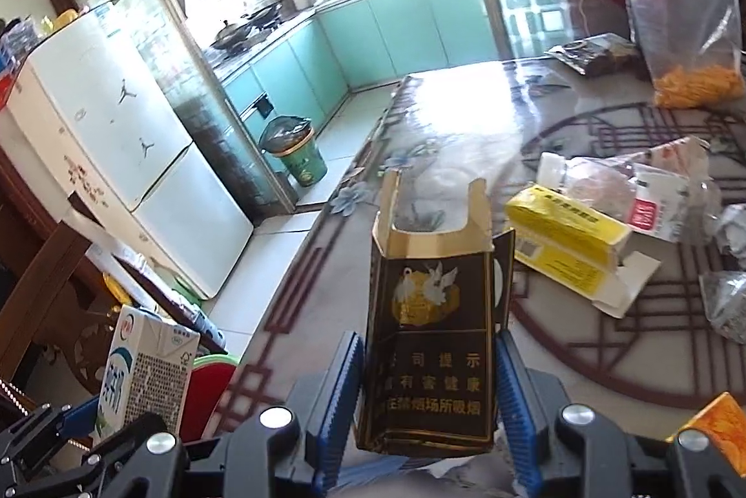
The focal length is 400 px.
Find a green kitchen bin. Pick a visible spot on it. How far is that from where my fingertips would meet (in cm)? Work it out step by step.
Where the fingertips would meet: pixel (431, 350), depth ≈ 12.9 cm
Green kitchen bin: pixel (288, 137), depth ≈ 198.2 cm
Ahead = object depth - fingertip depth = 198.2 - 12.9 = 185.3 cm
Right of the fingertips ≈ -74.6 cm
Down from the fingertips ≈ -58.7 cm
Total distance = sqrt(ahead^2 + right^2 + down^2) = sqrt(185.3^2 + (-74.6)^2 + (-58.7)^2) = 208.2 cm
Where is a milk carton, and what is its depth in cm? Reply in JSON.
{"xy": [152, 356], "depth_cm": 16.5}
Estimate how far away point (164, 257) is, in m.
1.531
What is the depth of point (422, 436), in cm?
10.3
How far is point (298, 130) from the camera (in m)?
1.992
